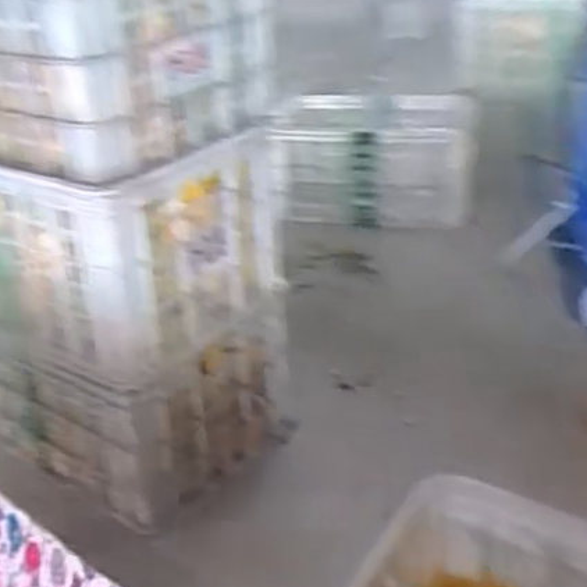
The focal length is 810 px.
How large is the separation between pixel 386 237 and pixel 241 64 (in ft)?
3.159

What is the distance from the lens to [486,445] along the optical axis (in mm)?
2014

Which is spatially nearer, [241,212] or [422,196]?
[241,212]

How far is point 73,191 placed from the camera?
945 mm

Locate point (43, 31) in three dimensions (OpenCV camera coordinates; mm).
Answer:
(-271, -285, 862)

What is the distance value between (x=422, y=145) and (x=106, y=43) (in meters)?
1.133

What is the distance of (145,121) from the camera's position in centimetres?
89.2

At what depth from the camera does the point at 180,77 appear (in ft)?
3.251

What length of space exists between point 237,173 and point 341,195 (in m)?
0.996

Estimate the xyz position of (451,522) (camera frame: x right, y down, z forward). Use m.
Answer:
(0.162, 0.236, 0.853)

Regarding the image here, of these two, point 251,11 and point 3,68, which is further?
point 251,11

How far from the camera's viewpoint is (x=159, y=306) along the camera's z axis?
1.049 metres

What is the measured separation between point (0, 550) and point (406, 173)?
1783 millimetres

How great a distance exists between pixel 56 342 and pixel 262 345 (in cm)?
33.0

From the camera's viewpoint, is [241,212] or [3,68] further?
[241,212]

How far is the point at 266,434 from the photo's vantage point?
1.286m

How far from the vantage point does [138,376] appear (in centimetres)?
105.8

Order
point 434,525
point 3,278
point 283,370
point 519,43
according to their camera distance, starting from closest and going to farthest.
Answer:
point 434,525
point 3,278
point 283,370
point 519,43

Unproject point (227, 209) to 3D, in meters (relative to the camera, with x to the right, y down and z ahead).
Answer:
(-0.091, -0.116, 1.111)

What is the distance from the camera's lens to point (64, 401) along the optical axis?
1.120 meters

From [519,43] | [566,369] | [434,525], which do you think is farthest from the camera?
[519,43]

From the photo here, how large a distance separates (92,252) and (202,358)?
0.227 meters

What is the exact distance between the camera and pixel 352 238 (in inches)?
77.86
